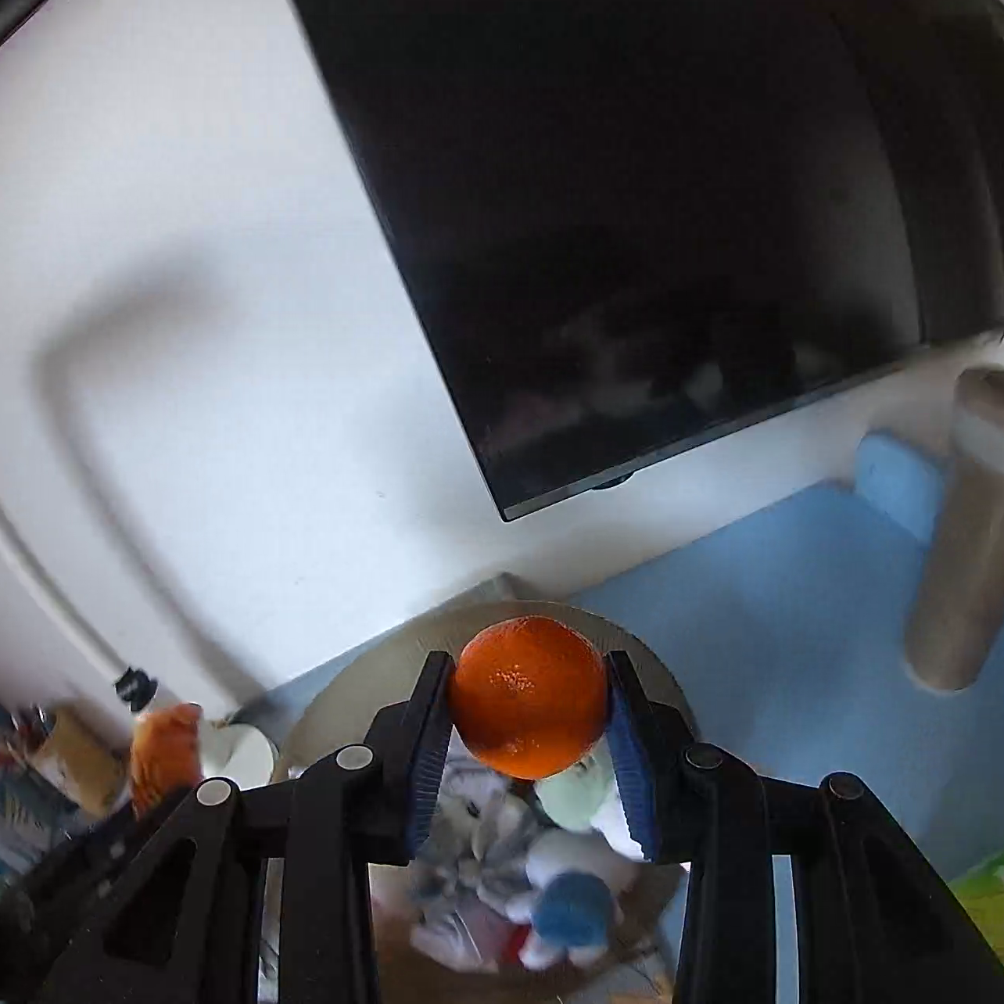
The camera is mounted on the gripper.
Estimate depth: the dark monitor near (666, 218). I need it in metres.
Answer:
The depth is 0.186 m.
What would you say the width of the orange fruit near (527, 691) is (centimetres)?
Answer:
Maybe 3.7 cm.
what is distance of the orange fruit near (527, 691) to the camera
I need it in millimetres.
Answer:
98 mm from the camera.
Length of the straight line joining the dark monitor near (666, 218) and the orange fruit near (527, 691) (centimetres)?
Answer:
Roughly 21.6 cm in a straight line.
